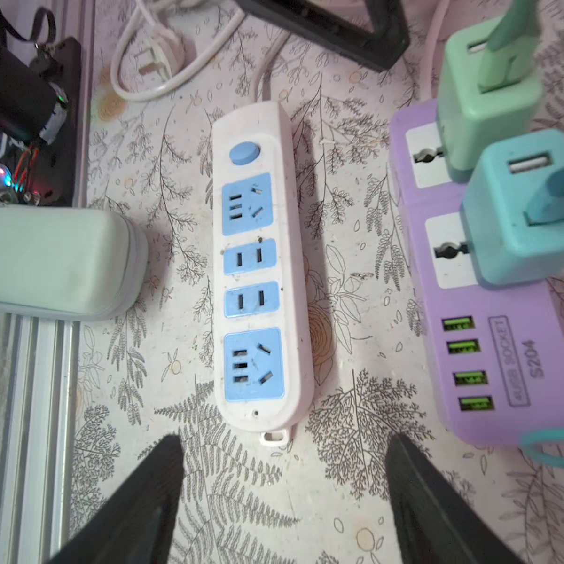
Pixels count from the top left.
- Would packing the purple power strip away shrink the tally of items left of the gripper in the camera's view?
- No.
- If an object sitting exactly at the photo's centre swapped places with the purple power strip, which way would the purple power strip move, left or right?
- Left.
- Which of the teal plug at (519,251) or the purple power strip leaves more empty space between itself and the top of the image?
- The purple power strip.
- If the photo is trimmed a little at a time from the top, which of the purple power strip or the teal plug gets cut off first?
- The teal plug.
